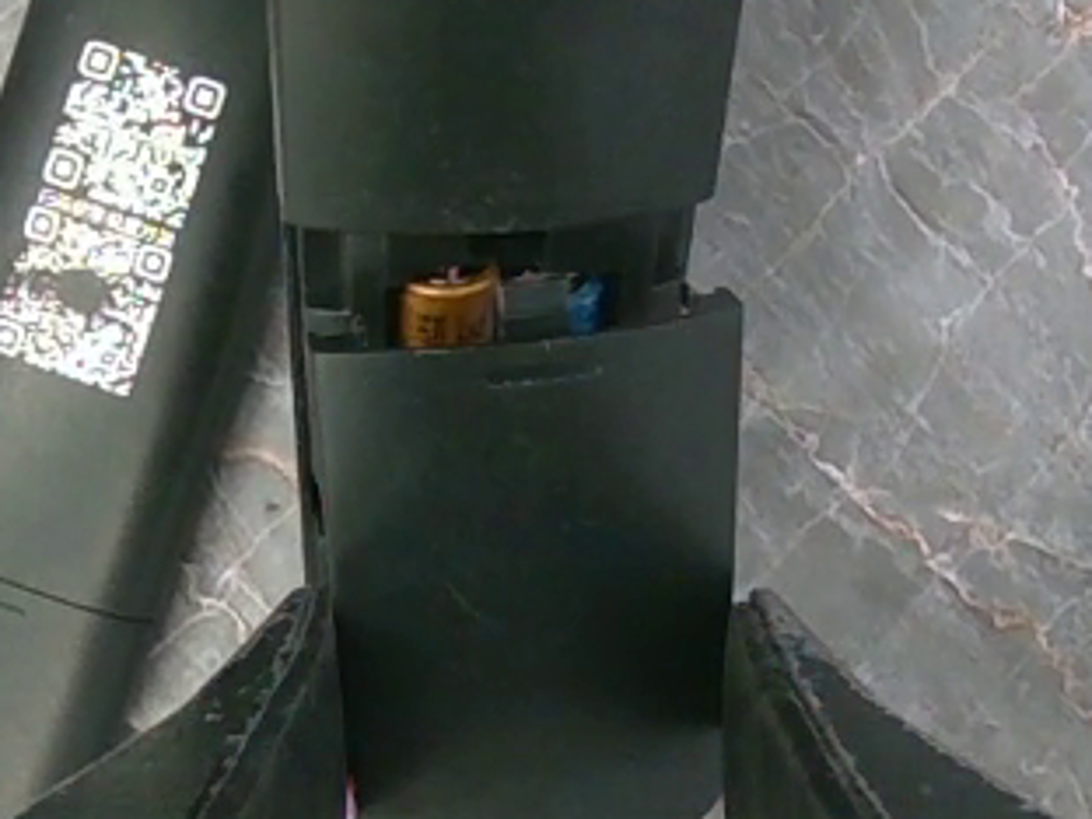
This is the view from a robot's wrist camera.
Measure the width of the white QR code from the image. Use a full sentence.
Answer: Side to side, the width of the white QR code is about 17 millimeters.
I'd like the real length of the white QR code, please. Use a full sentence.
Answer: Measured along its longest side, the white QR code is about 40 millimeters.
